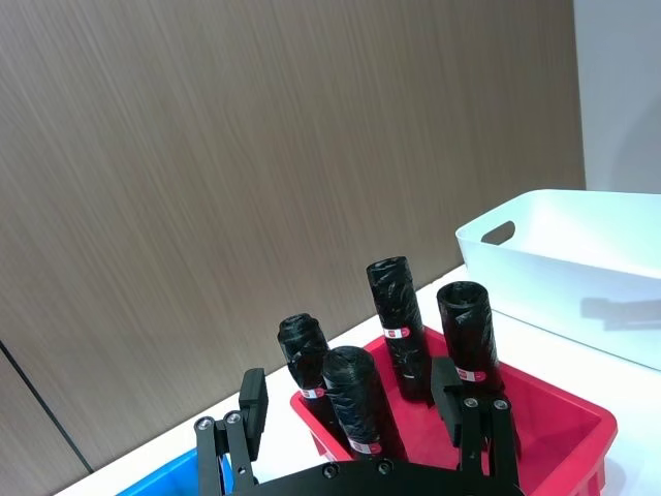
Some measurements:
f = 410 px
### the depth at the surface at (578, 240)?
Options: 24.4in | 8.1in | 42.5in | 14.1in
24.4in

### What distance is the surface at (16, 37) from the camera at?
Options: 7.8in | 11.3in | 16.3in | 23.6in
16.3in

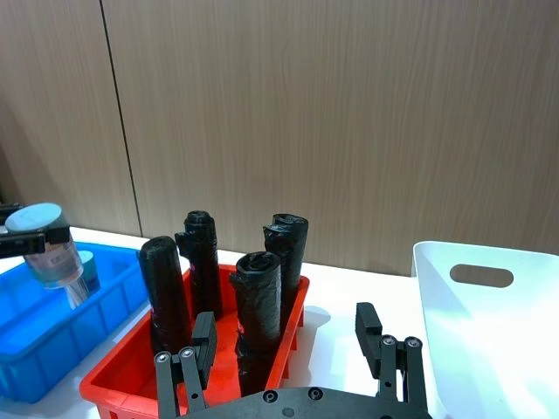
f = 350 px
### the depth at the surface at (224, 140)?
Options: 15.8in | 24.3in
24.3in

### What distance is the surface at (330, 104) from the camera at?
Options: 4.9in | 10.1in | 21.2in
21.2in

